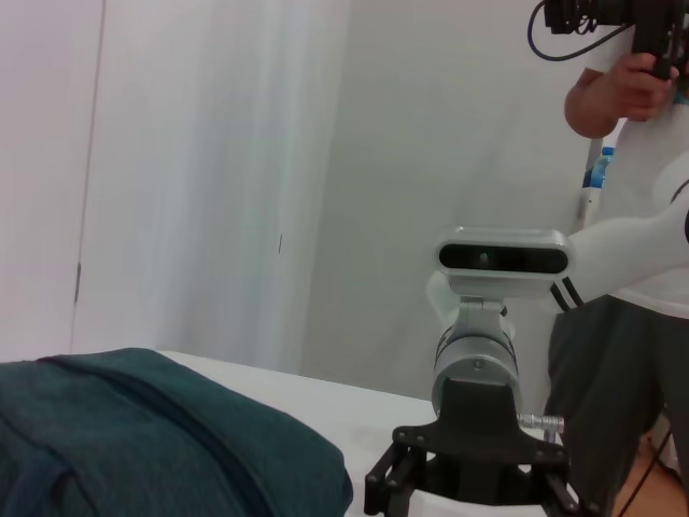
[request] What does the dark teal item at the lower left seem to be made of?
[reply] Woven fabric
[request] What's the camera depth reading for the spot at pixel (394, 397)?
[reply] ~0.94 meters
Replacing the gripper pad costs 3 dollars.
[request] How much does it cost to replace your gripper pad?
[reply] 3 dollars
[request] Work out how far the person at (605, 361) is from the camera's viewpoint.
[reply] ~1.26 meters
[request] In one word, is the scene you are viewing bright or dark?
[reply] Bright
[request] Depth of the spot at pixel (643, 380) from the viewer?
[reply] ~1.22 meters
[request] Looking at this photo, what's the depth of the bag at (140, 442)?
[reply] ~0.24 meters
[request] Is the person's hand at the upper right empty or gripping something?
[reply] The hand is gripping a black device.
